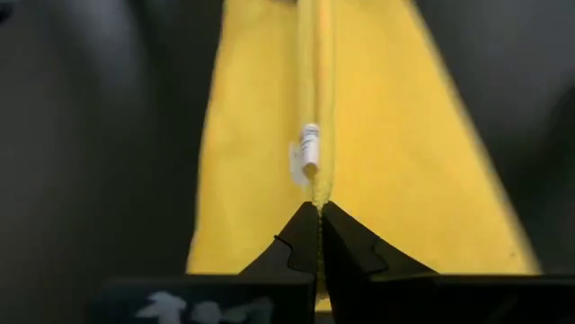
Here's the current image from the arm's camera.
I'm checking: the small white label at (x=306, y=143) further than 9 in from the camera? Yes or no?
no
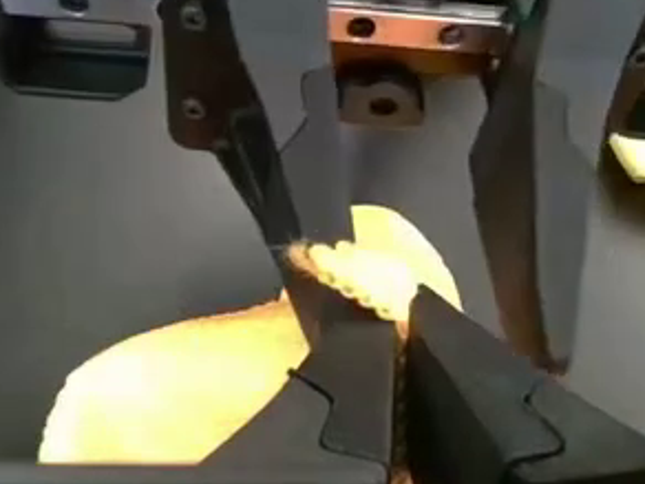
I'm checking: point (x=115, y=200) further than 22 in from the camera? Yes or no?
no
